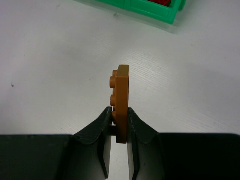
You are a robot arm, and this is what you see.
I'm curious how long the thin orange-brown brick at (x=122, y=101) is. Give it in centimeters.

6.8 cm

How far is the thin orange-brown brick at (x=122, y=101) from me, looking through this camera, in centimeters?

11.4 cm

